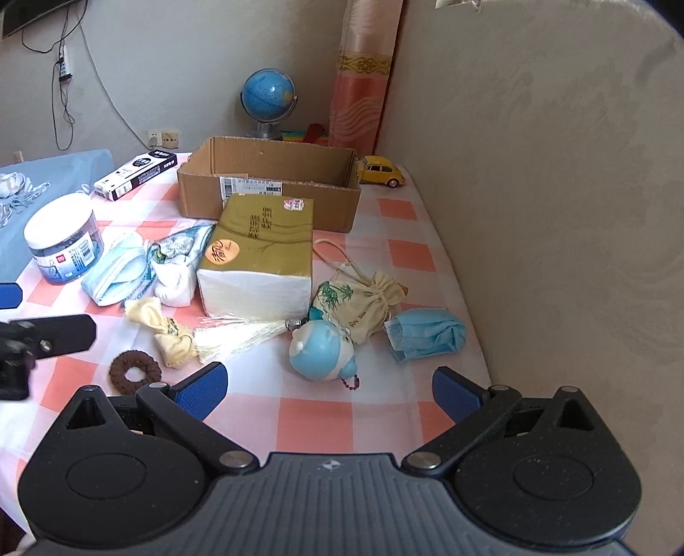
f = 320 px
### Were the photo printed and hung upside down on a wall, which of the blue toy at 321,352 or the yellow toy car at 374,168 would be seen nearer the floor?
The yellow toy car

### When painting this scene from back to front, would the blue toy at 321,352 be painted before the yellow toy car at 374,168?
No

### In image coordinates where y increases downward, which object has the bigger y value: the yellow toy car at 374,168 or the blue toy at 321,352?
The blue toy

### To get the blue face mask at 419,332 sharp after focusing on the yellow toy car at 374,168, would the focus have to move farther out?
No

